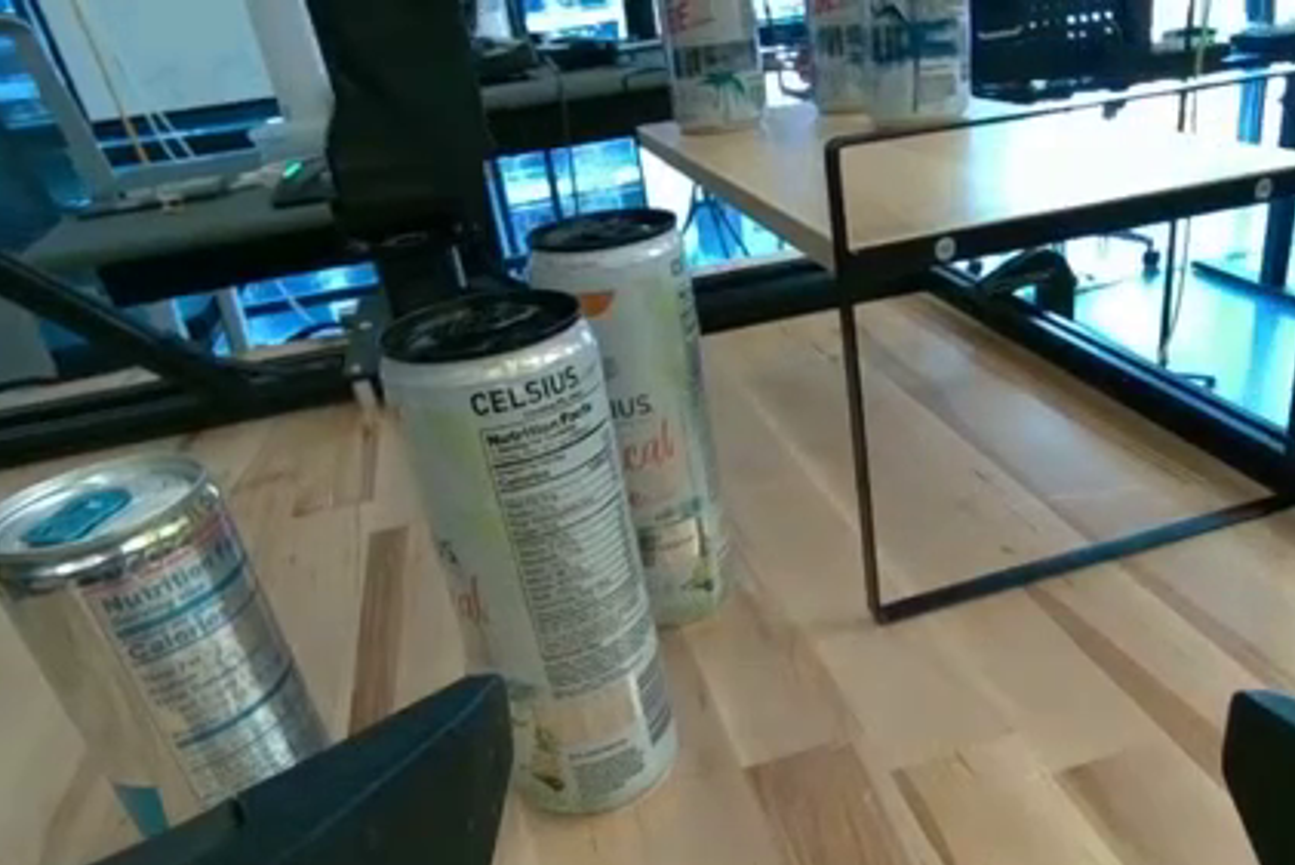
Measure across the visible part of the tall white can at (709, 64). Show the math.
Physical size ≈ 5.1 cm
Edges: (672, 68), (757, 60)
Size in pixels = sqrt((757 - 672)^2 + (68 - 60)^2) = 85 px
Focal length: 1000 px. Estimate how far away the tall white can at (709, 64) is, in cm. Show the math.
Distance = focal length * physical size / size in pixels = 1000 * 5.1 / 85 = 60.0 cm
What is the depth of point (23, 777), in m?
0.37
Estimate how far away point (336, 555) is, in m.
0.49
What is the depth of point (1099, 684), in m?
0.35
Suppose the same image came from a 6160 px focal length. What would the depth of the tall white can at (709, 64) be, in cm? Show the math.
Distance = focal length * physical size / size in pixels = 6160 * 5.1 / 85 = 369.6 cm
